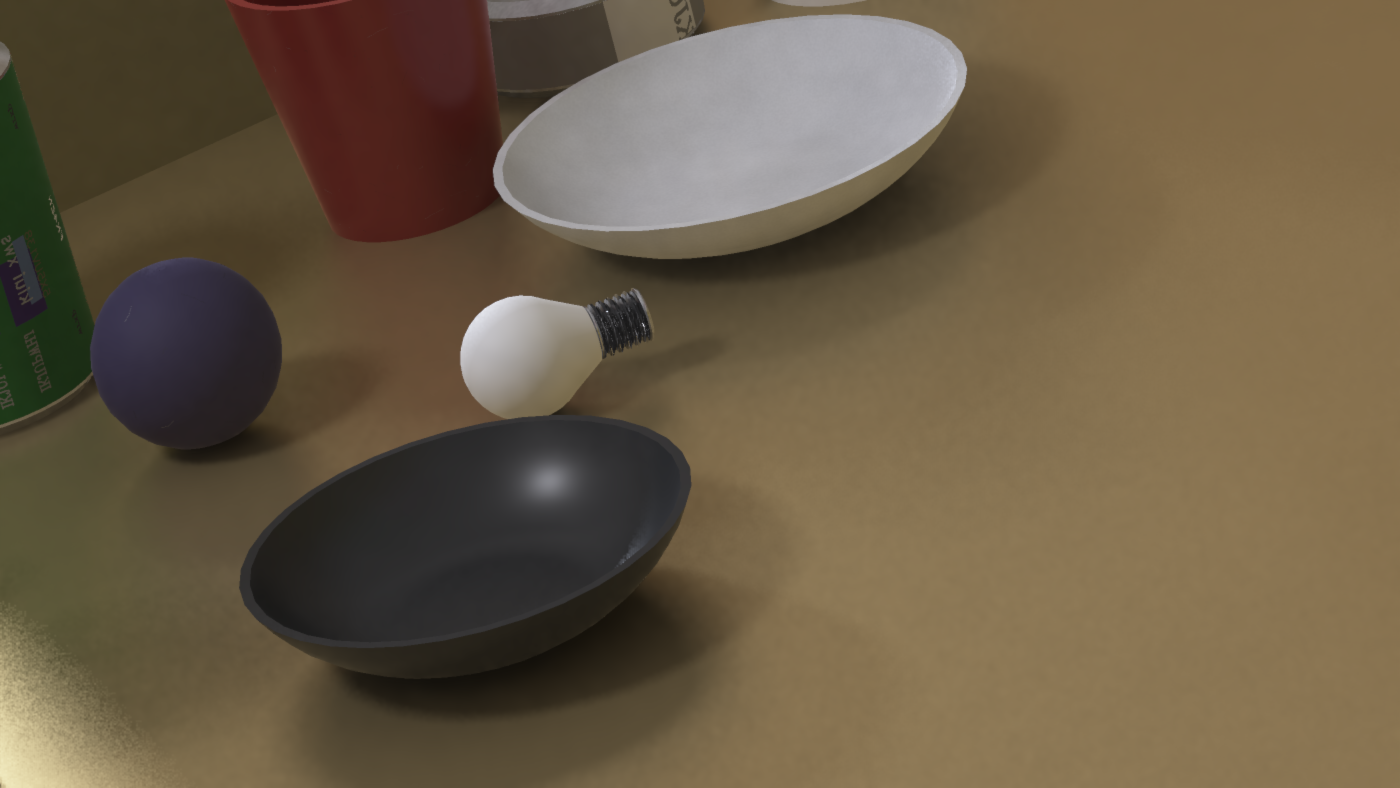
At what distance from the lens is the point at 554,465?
160.0 cm

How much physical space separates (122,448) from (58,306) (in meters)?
0.056

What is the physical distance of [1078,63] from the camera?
1.813 metres

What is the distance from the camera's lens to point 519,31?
1.877 m

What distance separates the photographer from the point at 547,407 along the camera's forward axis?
1.659 m

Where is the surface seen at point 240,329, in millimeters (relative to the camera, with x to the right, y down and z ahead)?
(-135, -19, 1680)

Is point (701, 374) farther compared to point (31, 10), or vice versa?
point (31, 10)

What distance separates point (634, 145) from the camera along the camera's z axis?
1.811 metres

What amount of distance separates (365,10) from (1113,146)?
234 millimetres

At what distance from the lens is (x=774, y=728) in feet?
4.833

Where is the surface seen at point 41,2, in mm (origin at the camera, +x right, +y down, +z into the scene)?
(-216, -128, 1876)

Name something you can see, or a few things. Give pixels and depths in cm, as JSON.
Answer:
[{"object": "bulb", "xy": [545, 349], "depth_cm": 165.1}]

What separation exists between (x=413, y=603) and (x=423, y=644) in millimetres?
77

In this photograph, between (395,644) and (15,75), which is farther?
(15,75)

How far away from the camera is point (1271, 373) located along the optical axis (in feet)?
5.208

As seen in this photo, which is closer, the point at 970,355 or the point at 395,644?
the point at 395,644

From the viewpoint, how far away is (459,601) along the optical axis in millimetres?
1570

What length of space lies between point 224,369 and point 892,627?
26.4 centimetres
